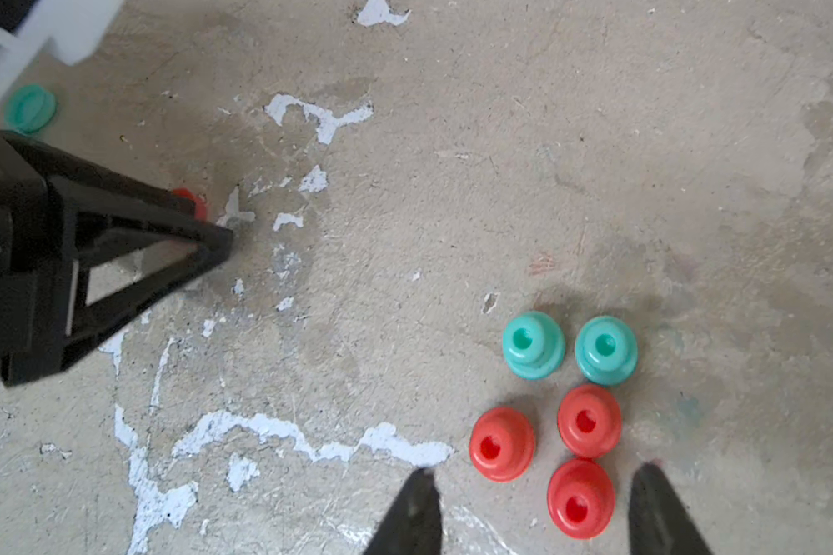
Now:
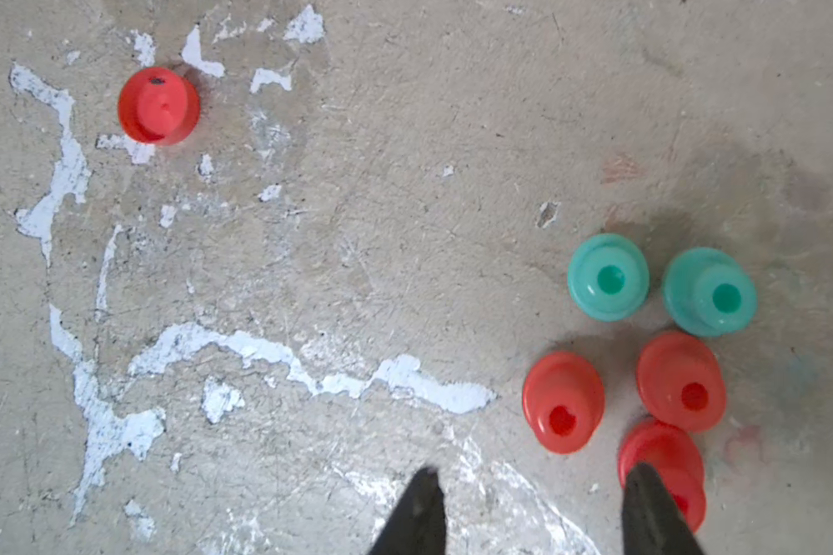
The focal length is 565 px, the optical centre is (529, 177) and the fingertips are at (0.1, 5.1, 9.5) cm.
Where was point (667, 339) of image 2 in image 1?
[582, 391]
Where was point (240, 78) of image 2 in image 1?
[266, 221]
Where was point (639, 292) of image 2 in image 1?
[556, 356]
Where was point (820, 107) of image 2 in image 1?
[686, 206]
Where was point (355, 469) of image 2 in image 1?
[345, 522]
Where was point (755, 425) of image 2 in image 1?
[658, 458]
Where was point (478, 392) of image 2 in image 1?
[440, 448]
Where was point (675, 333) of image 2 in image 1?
[588, 386]
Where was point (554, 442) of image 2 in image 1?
[500, 484]
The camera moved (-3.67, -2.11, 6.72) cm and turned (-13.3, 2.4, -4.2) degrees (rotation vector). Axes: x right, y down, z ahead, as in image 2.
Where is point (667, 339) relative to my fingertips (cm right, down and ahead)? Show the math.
Same point in image 1: (582, 391)
Lens distortion: small
With the camera's turn undone = (582, 391) rotated by (13.3, -2.4, 4.2) degrees = (546, 253)
Shift in x = 546 - 667 = -121 px
Pixels from centre = 546 - 529 = 17 px
Depth = (focal length * move right - pixels from centre * move ahead) / shift = (565 * (-3.67) - 17 * 6.72) / (-121) = (-2073.55 - 114.24) / (-121) = -2187.79 / (-121) = 18.1 cm
Right of the camera ~ 4.4 cm
Down from the camera ~ 4.8 cm
Offset = (right, down, depth) - fingertips = (4.4, 4.8, 18.1) - (0.1, 5.1, 9.5) = (4.3, -0.3, 8.6) cm
Between the fingers? no
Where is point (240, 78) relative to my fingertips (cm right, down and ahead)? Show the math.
Same point in image 1: (266, 221)
Lens distortion: small, but non-square pixels can throw off triangulation
Estimated depth ~ 21.0 cm
Right of the camera ~ -10.8 cm
Down from the camera ~ -3.4 cm
Offset = (right, down, depth) - fingertips = (-10.8, -3.4, 21.0) - (0.1, 5.1, 9.5) = (-10.9, -8.5, 11.5) cm
Between the fingers? no
